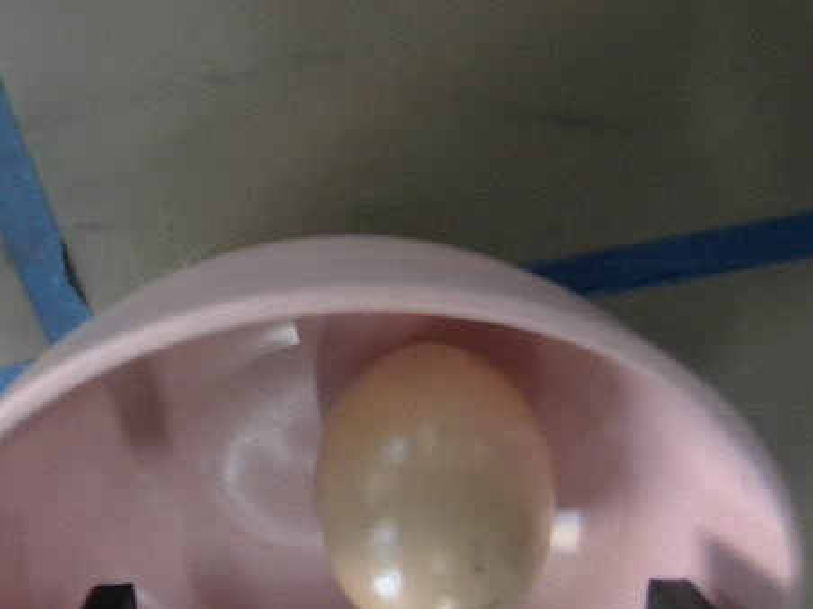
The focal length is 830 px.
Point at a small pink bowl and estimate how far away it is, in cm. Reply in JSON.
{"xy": [146, 458], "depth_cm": 15.5}
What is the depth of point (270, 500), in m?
0.167
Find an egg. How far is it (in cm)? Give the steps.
Position in the image: (434, 467)
Endpoints: (315, 494), (553, 494)
Span in the image = 553 − 315 = 238 px
Real span ≈ 4.1 cm
Distance = focal length × real span / span in the image = 830 × 4.1 / 238 = 14.3 cm
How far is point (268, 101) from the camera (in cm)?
13.6
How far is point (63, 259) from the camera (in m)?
0.147
